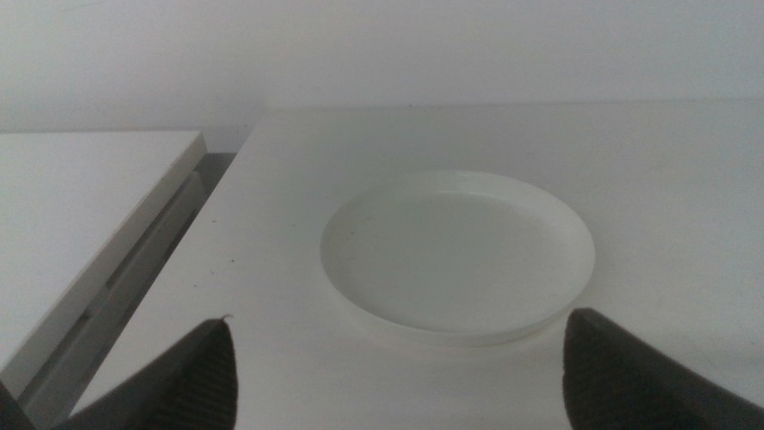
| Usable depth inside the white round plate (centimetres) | 1.5 cm |
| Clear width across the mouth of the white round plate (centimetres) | 17.7 cm |
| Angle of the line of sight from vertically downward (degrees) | 56 deg |
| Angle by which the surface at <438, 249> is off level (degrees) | 1 deg |
